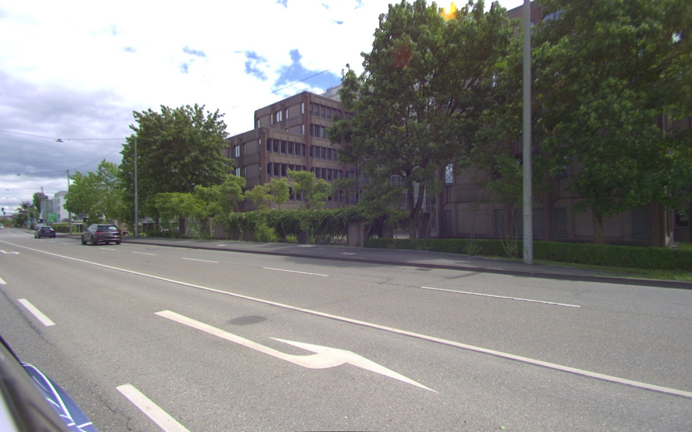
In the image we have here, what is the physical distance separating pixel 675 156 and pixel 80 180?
196ft

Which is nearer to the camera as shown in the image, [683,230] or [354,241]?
[354,241]

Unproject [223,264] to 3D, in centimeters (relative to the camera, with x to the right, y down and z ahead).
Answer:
(-452, 187, 1392)

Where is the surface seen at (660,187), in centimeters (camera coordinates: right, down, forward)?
(1006, -83, 1131)

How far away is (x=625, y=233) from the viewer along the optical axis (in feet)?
66.2

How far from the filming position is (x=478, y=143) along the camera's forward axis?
15.3 metres

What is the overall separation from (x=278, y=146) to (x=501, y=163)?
3491 centimetres

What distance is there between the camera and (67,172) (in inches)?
2289

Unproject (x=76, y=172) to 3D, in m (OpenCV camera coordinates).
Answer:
(-35.62, -5.59, 48.49)

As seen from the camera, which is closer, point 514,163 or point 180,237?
point 514,163

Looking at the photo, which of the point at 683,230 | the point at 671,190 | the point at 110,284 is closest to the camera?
the point at 110,284

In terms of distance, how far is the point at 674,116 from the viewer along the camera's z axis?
1441 centimetres

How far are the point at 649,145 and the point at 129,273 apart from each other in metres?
16.4

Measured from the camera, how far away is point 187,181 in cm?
3969

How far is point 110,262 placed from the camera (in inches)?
592

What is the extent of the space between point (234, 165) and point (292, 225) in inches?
772

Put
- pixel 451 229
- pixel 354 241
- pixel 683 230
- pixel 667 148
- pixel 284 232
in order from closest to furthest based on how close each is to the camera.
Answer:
pixel 667 148 < pixel 354 241 < pixel 284 232 < pixel 451 229 < pixel 683 230

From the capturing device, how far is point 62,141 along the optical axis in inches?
1262

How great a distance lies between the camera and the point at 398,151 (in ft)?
51.8

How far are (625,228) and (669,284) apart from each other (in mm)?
15114

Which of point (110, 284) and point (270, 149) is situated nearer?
point (110, 284)

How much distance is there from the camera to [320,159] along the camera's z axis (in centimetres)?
5212

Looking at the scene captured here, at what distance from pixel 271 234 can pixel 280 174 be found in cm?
2385
